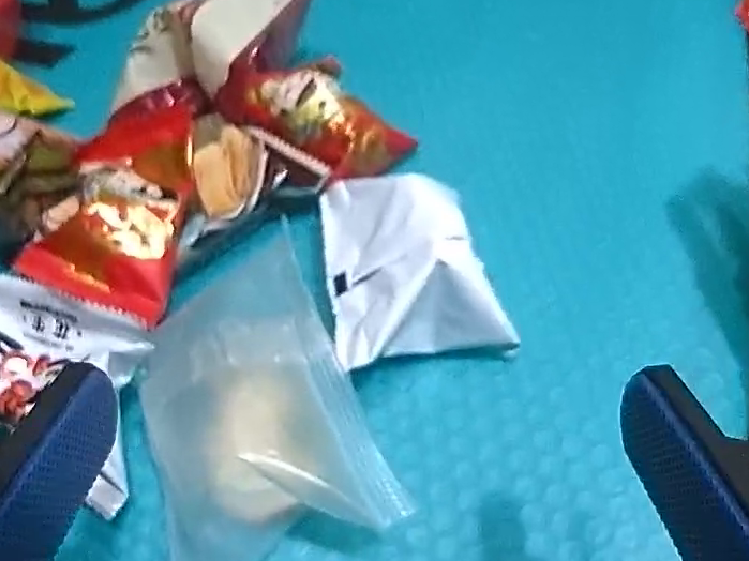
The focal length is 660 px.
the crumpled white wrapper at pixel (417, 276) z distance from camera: 18.3 centimetres
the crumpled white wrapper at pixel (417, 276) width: 4.8 centimetres
